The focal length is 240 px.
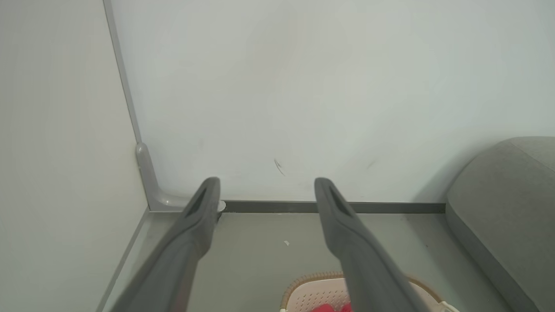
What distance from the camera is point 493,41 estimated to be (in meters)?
0.493

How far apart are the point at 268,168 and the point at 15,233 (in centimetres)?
48.3

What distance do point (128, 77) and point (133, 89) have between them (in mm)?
28

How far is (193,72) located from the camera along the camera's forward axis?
49.1cm

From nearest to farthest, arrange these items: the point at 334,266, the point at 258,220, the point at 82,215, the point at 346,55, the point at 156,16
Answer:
the point at 82,215 < the point at 156,16 < the point at 346,55 < the point at 334,266 < the point at 258,220

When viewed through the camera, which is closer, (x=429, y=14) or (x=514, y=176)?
(x=429, y=14)

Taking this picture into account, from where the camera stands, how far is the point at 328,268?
600 mm

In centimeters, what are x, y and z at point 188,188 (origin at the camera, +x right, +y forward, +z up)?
(-24.5, 65.5, -9.0)

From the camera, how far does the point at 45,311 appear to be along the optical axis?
0.293 meters

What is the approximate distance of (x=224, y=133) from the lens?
577 mm

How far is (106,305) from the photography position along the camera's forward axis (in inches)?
16.66

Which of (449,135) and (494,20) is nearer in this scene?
(494,20)

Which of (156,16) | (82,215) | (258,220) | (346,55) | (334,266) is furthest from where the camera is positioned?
(258,220)

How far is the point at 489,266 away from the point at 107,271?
0.838 m

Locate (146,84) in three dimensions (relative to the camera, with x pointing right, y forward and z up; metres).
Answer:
(-0.277, 0.495, 0.152)

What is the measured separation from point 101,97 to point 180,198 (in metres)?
0.319

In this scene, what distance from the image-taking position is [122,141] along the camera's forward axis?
0.476m

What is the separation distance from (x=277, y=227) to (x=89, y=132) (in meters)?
0.502

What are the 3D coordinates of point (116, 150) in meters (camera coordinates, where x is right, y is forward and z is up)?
(-0.313, 0.453, 0.011)

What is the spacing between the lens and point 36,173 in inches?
11.04

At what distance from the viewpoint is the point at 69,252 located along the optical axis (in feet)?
1.110

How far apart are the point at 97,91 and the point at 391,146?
0.658 m

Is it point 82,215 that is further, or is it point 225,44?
point 225,44
